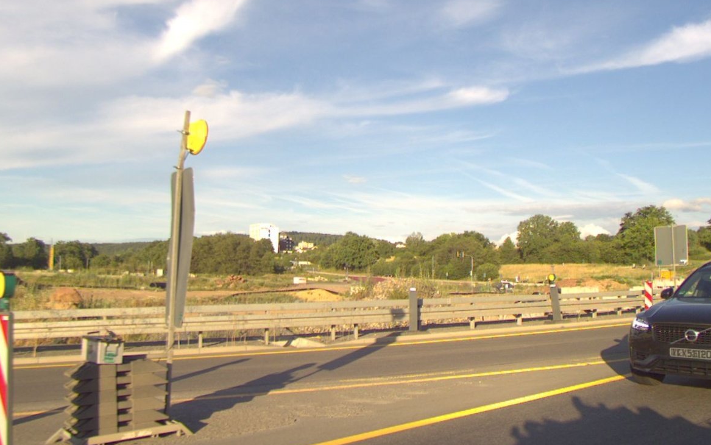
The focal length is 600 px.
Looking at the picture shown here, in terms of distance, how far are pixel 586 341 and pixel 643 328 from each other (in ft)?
19.7

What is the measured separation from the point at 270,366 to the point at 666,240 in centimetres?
2140

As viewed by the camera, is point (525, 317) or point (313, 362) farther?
point (525, 317)

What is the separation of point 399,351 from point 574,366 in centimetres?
354

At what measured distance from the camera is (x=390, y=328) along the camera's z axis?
659 inches

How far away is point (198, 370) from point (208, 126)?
16.0 ft

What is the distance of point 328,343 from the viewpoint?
45.0 feet

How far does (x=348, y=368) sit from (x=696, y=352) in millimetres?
5042

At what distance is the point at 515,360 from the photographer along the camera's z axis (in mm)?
10716

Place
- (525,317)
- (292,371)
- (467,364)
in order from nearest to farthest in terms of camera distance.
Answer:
(292,371) < (467,364) < (525,317)

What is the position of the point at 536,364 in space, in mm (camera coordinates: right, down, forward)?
(3041, 2300, 10183)

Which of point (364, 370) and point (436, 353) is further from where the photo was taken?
point (436, 353)

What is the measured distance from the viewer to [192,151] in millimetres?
6076

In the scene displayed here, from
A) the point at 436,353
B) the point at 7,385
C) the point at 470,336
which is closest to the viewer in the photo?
the point at 7,385

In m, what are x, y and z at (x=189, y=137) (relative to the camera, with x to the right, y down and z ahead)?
(-1.62, -0.79, 5.91)

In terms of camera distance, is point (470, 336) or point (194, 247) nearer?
point (194, 247)

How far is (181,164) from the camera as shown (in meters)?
5.90

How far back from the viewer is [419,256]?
22.5 m

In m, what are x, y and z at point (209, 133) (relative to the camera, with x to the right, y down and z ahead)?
(-1.44, -0.84, 5.98)

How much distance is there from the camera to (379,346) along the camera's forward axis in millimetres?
12938

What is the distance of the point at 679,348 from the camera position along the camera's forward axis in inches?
314

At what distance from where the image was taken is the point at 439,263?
79.2ft

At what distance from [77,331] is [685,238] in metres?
23.5
